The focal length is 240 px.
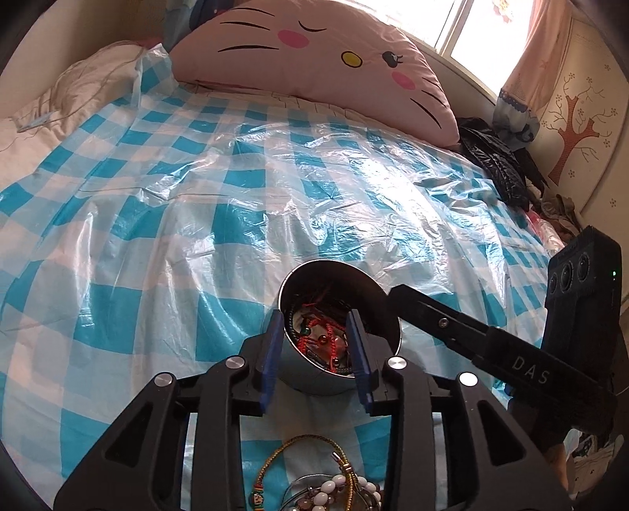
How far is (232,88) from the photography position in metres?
0.589

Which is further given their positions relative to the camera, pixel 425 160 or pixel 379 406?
pixel 425 160

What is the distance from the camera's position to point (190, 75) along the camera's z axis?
1.653 feet

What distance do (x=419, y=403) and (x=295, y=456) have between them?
0.118 metres

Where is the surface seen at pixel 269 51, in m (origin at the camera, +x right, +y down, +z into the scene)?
(-0.128, -0.603, 0.516)

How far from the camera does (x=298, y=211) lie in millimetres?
282

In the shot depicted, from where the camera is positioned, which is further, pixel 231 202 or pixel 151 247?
pixel 231 202

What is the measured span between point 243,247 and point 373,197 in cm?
24.6

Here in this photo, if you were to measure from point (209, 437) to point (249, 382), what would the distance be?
28 millimetres

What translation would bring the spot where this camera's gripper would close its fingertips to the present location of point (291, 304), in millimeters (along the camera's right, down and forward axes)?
(-16, 2, 49)

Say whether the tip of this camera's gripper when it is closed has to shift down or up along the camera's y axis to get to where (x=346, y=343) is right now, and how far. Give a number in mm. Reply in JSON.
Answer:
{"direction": "down", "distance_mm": 33}

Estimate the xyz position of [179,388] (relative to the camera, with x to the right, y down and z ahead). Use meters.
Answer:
(-0.048, 0.047, 0.068)

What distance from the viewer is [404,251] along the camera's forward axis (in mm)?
290

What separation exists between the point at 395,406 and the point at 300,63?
813 millimetres

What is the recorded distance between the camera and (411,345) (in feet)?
0.687

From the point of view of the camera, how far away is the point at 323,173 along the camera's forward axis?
39.2cm

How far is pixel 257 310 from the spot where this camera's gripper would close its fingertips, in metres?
0.074

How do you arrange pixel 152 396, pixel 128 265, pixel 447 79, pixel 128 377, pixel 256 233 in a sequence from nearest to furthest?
pixel 152 396
pixel 128 377
pixel 128 265
pixel 256 233
pixel 447 79

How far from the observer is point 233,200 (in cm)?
25.7

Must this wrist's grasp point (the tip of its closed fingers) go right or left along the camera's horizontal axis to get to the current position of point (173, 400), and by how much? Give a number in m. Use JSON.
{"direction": "left", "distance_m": 0.046}

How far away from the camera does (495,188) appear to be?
0.667m

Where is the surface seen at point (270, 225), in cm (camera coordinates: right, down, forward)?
(-4.4, -3.3, 25.0)

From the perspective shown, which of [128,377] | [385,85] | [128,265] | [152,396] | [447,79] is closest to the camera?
[152,396]

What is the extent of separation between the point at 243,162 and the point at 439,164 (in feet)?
1.965

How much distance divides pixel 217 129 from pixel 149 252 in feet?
1.179

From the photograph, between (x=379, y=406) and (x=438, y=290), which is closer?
(x=379, y=406)

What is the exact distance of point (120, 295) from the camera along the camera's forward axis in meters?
0.149
